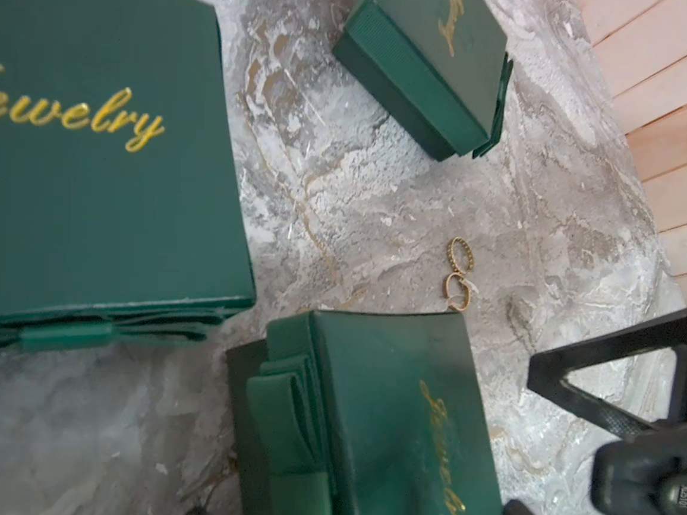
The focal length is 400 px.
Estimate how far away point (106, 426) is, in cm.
10.9
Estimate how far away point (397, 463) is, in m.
0.101
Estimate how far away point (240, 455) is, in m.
0.123
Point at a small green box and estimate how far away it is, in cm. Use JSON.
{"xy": [421, 44], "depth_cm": 17.7}
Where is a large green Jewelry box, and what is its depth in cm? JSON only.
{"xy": [369, 480], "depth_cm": 9.2}
